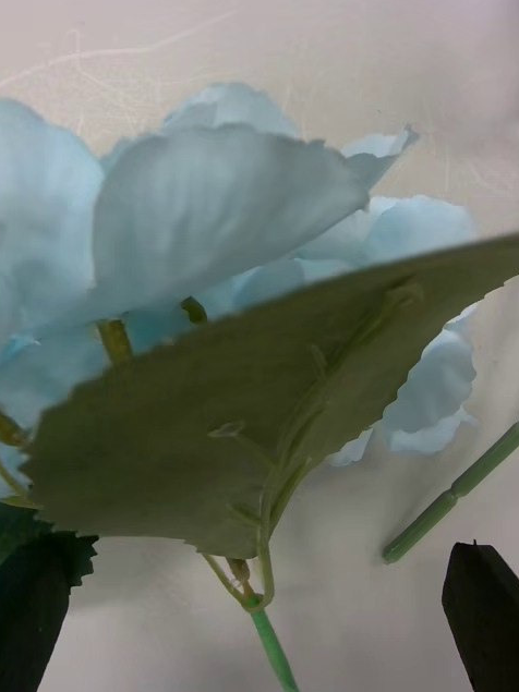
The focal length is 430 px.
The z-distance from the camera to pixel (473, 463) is fifteen centimetres.
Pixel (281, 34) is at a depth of sixteen centimetres.
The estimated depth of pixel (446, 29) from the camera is sixteen centimetres.
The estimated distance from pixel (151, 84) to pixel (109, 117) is two centimetres.
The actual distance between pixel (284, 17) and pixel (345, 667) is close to twenty-three centimetres.
